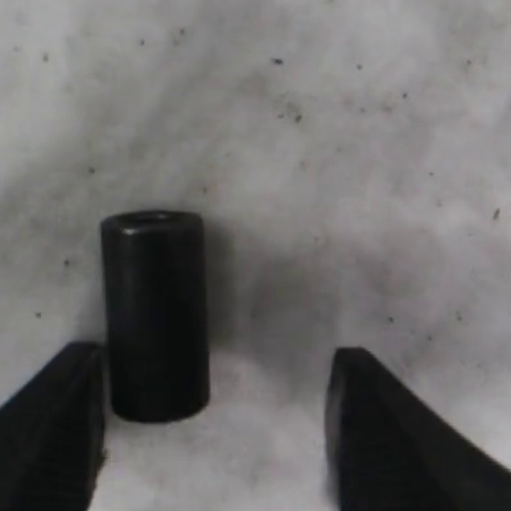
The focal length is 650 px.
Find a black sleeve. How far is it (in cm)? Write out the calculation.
Pixel: (156, 316)
Edges: (106, 319), (207, 314)
Span in pixels = √((207 - 106)² + (319 - 314)²) = 101 px
Real span ≈ 1.7 cm
Distance from the camera = focal length × real span / span in pixels = 650 × 1.7 / 101 = 10.9 cm
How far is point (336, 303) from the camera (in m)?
0.125
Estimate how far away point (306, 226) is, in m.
0.122
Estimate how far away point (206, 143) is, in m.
0.116
